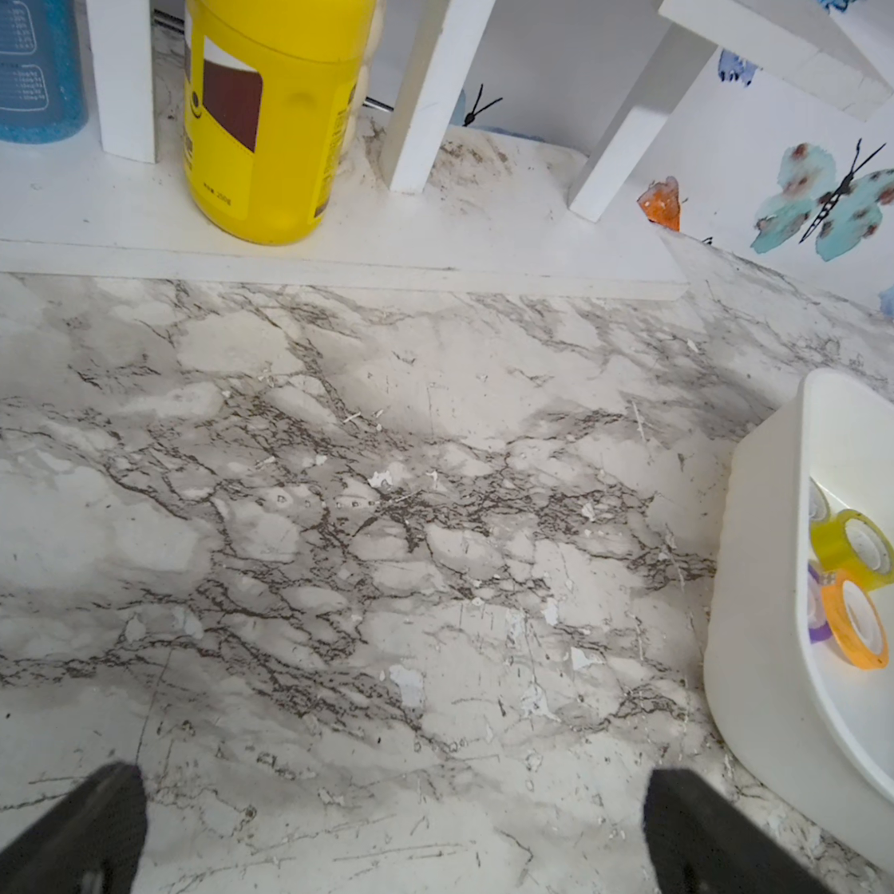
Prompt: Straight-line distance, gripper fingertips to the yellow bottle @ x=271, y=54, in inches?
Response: 9.2 inches

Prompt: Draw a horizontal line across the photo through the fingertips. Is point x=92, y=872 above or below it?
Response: below

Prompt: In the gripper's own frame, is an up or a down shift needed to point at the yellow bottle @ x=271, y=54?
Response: up

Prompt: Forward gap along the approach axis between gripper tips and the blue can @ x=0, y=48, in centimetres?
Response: 21.0 centimetres

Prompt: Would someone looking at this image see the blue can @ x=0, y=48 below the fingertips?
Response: no

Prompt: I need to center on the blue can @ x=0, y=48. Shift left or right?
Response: left

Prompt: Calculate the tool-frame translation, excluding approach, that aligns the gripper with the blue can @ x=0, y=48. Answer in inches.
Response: 6.3 inches to the left and 5.5 inches up

